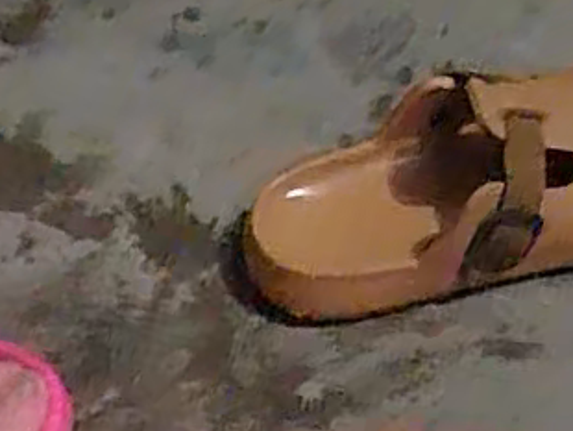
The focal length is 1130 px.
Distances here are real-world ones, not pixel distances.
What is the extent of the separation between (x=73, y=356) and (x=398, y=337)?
6.56 inches

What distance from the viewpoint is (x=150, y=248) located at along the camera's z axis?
0.614 metres

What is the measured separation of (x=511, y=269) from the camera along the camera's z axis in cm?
54.4

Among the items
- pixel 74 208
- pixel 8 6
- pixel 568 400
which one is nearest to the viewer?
pixel 568 400

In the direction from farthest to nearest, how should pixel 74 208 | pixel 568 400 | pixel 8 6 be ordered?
pixel 8 6 > pixel 74 208 > pixel 568 400

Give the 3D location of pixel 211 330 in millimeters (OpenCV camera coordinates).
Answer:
(-38, 59, 580)

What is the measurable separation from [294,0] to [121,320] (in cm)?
24.0

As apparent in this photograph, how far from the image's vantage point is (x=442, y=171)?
1.829 ft

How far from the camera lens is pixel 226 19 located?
0.701 m

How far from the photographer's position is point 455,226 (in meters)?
0.541

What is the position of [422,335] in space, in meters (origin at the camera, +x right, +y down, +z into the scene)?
(0.068, 0.060, 0.556)

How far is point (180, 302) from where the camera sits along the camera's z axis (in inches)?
23.36

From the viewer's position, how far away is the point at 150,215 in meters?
0.628

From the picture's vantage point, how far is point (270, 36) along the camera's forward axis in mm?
695

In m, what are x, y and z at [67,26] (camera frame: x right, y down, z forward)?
(-0.138, -0.118, 0.737)

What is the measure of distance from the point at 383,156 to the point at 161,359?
15.3 centimetres

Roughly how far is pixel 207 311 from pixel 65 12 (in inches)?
9.98

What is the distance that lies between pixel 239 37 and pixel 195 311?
0.634 ft

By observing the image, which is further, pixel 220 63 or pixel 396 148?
pixel 220 63

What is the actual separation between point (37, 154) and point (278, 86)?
0.146m

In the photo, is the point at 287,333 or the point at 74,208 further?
the point at 74,208

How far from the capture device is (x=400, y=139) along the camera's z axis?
1.883 feet

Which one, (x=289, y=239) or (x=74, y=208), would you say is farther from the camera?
(x=74, y=208)
